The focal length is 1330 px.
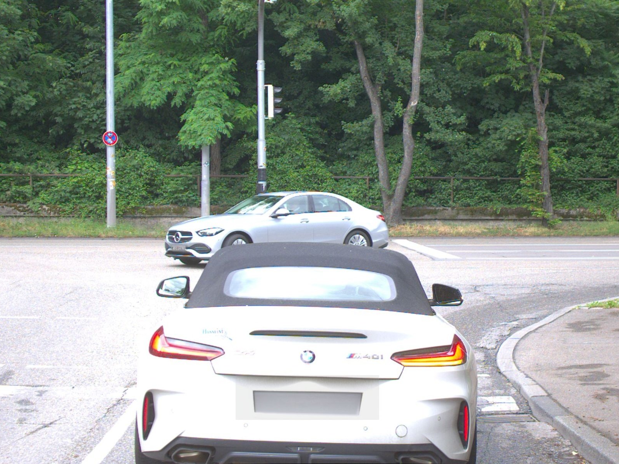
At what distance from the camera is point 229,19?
39.2 m

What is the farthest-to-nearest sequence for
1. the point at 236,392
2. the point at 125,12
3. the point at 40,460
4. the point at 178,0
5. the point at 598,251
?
the point at 125,12 > the point at 178,0 > the point at 598,251 > the point at 40,460 > the point at 236,392

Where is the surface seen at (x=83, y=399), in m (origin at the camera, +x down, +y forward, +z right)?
(1.26, 10.10, -1.72)

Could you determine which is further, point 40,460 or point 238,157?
point 238,157

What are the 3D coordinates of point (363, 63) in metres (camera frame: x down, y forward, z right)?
(-5.03, 39.74, 1.61)

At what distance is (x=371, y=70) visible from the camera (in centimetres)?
3877

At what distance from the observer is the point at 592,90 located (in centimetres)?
3966

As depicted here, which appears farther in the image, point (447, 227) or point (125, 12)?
point (125, 12)

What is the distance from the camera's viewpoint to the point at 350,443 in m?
6.32

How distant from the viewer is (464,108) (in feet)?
127

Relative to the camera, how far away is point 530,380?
11364 mm

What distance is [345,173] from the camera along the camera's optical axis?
40.9 m

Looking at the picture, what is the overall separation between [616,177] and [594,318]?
28.8m

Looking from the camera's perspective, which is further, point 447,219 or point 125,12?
point 125,12

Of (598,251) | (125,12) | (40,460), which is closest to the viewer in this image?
(40,460)

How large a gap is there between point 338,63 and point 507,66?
6410 millimetres

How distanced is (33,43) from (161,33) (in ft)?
12.5

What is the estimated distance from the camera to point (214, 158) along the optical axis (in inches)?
1753

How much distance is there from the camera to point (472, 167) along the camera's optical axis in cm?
3962

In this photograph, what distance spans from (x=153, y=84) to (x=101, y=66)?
3.40 m

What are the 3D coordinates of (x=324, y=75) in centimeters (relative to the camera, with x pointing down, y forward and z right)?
(-528, 4504, 51)

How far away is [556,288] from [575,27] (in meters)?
20.8

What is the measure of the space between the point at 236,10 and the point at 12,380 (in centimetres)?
2728
